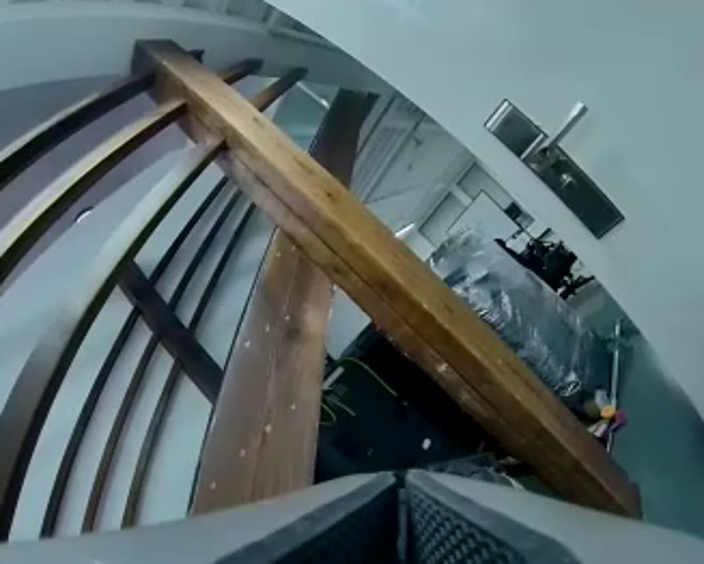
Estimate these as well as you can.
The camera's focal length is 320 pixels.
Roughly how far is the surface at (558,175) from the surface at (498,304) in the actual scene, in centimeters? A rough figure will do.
78cm
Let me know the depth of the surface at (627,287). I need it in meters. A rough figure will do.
0.57m
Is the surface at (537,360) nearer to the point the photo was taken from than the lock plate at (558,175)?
No
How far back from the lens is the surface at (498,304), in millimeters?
1268mm
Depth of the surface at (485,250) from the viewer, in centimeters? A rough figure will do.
142cm
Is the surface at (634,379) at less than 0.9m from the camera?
No
